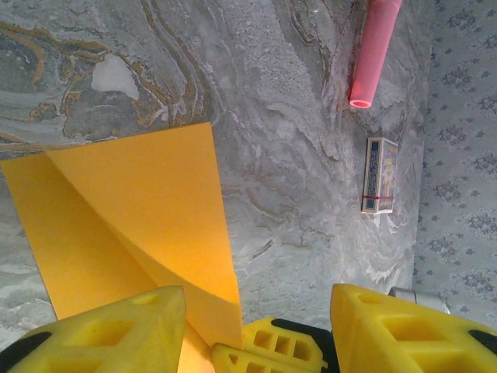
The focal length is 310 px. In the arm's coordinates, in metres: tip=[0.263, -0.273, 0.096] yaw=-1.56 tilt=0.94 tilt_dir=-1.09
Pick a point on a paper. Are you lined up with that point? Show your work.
Paper: pixel (121, 215)
Where the gripper would land if it went straight down: (125, 252)
Error right in the picture ≈ -0.002 m
Error up in the picture ≈ 0.019 m
Picture right, in the arm's axes = (cos(yaw), sin(yaw)) = (cos(-1.56), sin(-1.56)) = (0.011, -1.000)
Picture up, in the arm's axes = (-sin(yaw), cos(yaw)) = (1.000, 0.011)
Move = error right × picture right + error up × picture up = -0.002 × (0.011, -1.000) + 0.019 × (1.000, 0.011) = (0.019, 0.002) m
New position = tip + move = (0.263, -0.273) + (0.019, 0.002) = (0.282, -0.271) m
Length of the move = √(0.019² + 0.002²) = 0.019 m
Lined up (within 0.02 m)? 0.019 < 0.02, so yes
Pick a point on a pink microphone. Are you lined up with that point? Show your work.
Pink microphone: pixel (382, 11)
Where the gripper would land if it went straight down: (125, 252)
Error right in the picture ≈ 0.254 m
Error up in the picture ≈ 0.194 m
Picture right, in the arm's axes = (cos(yaw), sin(yaw)) = (cos(-1.56), sin(-1.56)) = (0.011, -1.000)
Picture up, in the arm's axes = (-sin(yaw), cos(yaw)) = (1.000, 0.011)
Move = error right × picture right + error up × picture up = 0.254 × (0.011, -1.000) + 0.194 × (1.000, 0.011) = (0.197, -0.252) m
New position = tip + move = (0.263, -0.273) + (0.197, -0.252) = (0.460, -0.525) m
Length of the move = √(0.197² + (-0.252)²) = 0.320 m
Lined up (within 0.02 m)? 0.320 ≥ 0.02, so no
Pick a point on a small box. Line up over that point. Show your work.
Small box: pixel (382, 151)
Where the gripper would land if it went straight down: (125, 252)
Error right in the picture ≈ 0.297 m
Error up in the picture ≈ 0.057 m
Picture right, in the arm's axes = (cos(yaw), sin(yaw)) = (cos(-1.56), sin(-1.56)) = (0.011, -1.000)
Picture up, in the arm's axes = (-sin(yaw), cos(yaw)) = (1.000, 0.011)
Move = error right × picture right + error up × picture up = 0.297 × (0.011, -1.000) + 0.057 × (1.000, 0.011) = (0.060, -0.296) m
New position = tip + move = (0.263, -0.273) + (0.060, -0.296) = (0.323, -0.569) m
Length of the move = √(0.060² + (-0.296)²) = 0.302 m
Lined up before the move (within 0.02 m)? 0.302 ≥ 0.02, so no
